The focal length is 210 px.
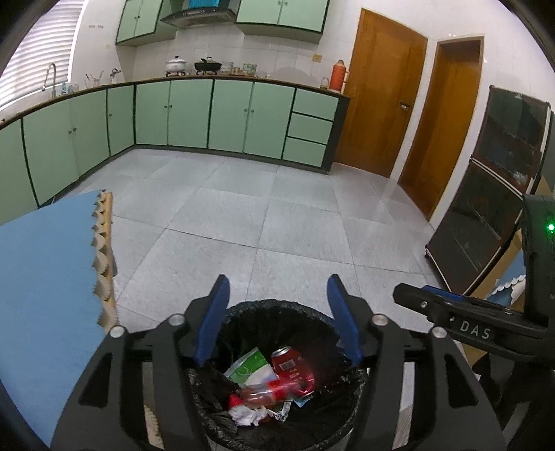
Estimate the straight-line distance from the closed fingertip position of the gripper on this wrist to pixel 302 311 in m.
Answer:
0.328

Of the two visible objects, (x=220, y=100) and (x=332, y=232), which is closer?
(x=332, y=232)

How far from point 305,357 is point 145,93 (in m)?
2.431

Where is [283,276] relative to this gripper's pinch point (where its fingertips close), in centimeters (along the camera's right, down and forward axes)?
(1.3, 17.3, 75.4)

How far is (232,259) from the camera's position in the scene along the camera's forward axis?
0.909 metres

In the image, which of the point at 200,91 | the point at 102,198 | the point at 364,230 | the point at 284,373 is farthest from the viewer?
the point at 200,91

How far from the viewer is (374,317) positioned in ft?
0.276

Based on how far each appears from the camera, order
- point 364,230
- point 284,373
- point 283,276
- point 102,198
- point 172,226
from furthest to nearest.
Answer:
point 364,230 → point 172,226 → point 283,276 → point 284,373 → point 102,198

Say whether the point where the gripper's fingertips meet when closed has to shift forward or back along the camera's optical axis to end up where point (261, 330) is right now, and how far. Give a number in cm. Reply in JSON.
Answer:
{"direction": "forward", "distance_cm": 31.3}

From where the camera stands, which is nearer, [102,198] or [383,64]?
[102,198]

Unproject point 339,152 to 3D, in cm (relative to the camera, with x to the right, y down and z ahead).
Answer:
(69.1, -88.0, 233.8)

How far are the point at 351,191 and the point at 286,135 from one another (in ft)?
2.470

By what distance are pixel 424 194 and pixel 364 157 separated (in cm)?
84.8

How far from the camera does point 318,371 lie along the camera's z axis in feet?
1.382

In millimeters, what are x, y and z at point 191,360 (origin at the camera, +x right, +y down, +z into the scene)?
(-34, 51, 66)

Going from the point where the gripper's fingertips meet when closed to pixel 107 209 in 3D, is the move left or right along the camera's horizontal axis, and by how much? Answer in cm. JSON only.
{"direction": "left", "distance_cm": 28.9}

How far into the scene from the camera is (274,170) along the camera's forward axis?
5.947 feet

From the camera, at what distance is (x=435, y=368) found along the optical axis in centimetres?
5.1

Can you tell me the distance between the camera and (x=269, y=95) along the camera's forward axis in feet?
5.130

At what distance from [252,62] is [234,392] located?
2.588 m

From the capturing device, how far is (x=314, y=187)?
5.544 ft

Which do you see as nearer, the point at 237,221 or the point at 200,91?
the point at 237,221

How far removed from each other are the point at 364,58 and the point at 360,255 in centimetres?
212.7

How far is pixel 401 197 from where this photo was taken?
6.390 feet

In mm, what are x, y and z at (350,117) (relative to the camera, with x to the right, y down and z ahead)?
(794, -1240, 2081)

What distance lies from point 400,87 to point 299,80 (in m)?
1.187

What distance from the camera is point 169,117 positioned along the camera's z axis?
167.9cm
